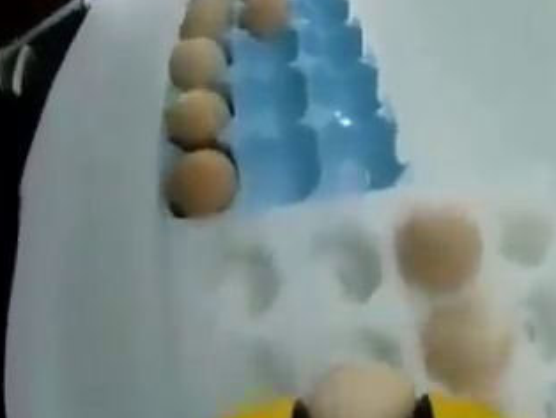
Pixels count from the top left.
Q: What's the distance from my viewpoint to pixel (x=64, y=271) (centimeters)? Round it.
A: 23 centimeters.
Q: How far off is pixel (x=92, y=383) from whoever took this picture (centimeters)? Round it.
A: 19 centimeters.
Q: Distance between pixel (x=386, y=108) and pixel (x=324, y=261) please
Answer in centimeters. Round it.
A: 11 centimeters.
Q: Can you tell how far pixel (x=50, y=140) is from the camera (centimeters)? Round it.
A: 29 centimeters.
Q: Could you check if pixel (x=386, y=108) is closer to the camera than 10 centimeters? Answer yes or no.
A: No.
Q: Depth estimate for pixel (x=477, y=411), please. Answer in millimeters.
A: 80 millimeters.
